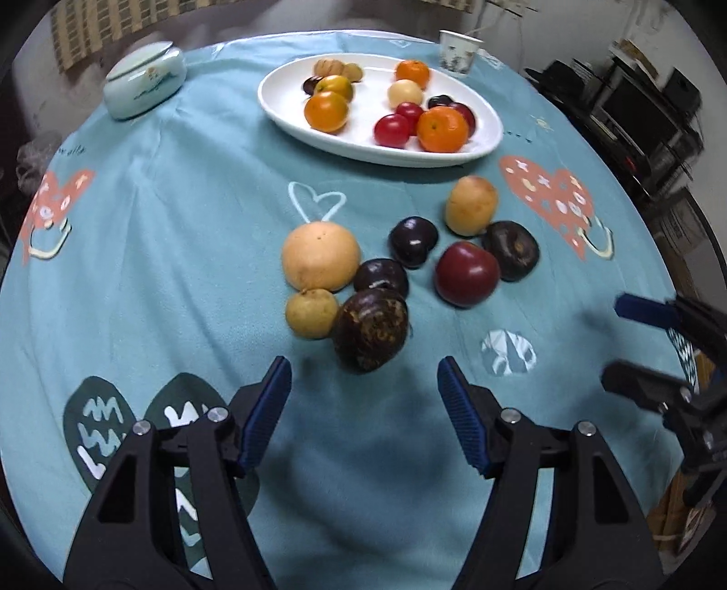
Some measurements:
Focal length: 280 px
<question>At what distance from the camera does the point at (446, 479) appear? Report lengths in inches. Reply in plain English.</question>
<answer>The range from the camera to the point at (446, 479) is 4.8 inches.</answer>
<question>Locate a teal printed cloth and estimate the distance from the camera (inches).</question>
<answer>(182, 250), 6.3 inches</answer>
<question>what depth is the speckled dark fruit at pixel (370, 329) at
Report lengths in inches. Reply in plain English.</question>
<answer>Along the camera's viewing axis, the speckled dark fruit at pixel (370, 329) is 5.0 inches out.</answer>
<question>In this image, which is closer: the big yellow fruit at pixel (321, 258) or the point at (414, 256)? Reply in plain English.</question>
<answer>From the camera's viewpoint, the closer of the big yellow fruit at pixel (321, 258) and the point at (414, 256) is the big yellow fruit at pixel (321, 258).</answer>
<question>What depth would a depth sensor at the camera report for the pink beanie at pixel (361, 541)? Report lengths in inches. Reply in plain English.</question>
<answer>I can't find the pink beanie in this picture.</answer>
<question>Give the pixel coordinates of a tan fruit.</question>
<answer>(470, 205)</answer>
